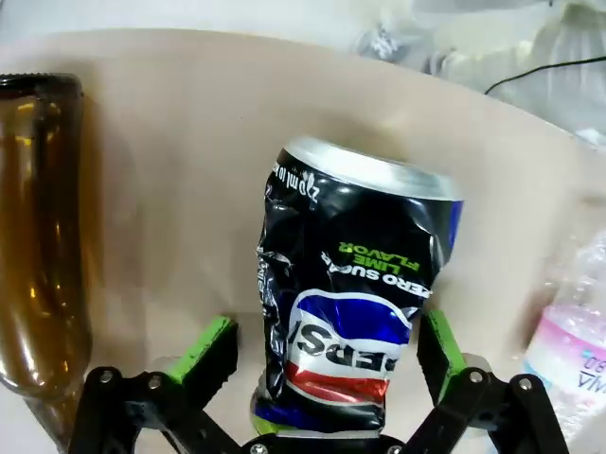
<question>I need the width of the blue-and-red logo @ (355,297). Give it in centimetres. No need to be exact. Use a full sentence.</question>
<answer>Edge to edge, the blue-and-red logo @ (355,297) spans 4 centimetres.</answer>
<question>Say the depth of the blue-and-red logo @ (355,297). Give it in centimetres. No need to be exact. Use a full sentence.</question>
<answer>The z-distance from the camera to the blue-and-red logo @ (355,297) is 9 centimetres.</answer>
